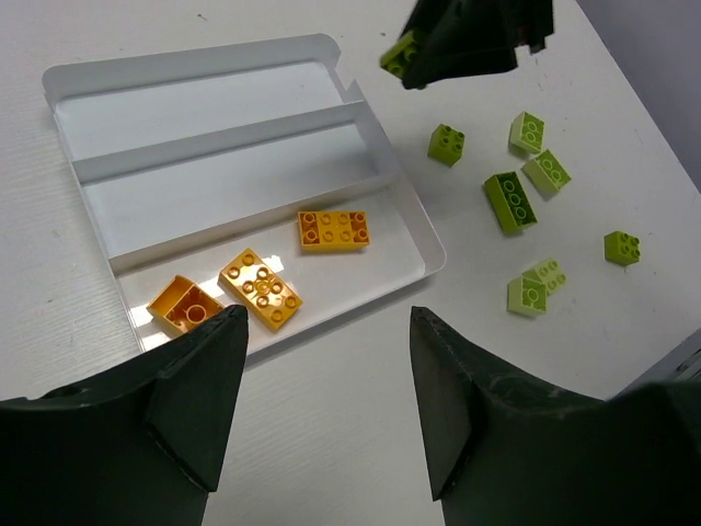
how much do we shift the wrist sideways to center the fingers on the white tray located at (198, 148)
[A] 0.121 meters left
[B] 0.121 meters right
A

how much do we shift the wrist sideways to center the fingers on the small lime brick located at (446, 145)
[A] 0.113 meters right
[B] 0.113 meters left
A

how far ahead of the gripper tips is the small lime brick located at (446, 145) along its axis
[A] 0.148 meters
[B] 0.636 meters
[C] 0.071 meters
[D] 0.307 meters
D

Forward gap along the gripper's pointing direction between gripper tips and the white tray located at (198, 148)?
[A] 0.234 meters
[B] 0.506 meters
[C] 0.108 meters
A

